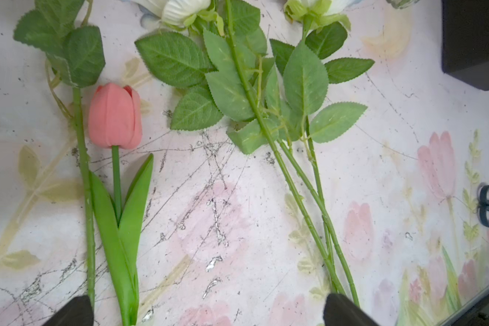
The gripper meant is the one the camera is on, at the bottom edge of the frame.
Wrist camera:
What direction, left or right, puts the gripper in line with the pink tulip at <115, 106>?
left

Give me the fingertip distance to the thin green flower stem at <285, 149>. In mm, please.
approx. 177 mm

How far does the hand have to reach forward to get level with the pink tulip at <115, 106> (mm)?
approx. 103 mm

How far is the pink tulip at <115, 106> displaced vertically from the end effector's aim, in the end effector frame (mm)?
up by 48 mm

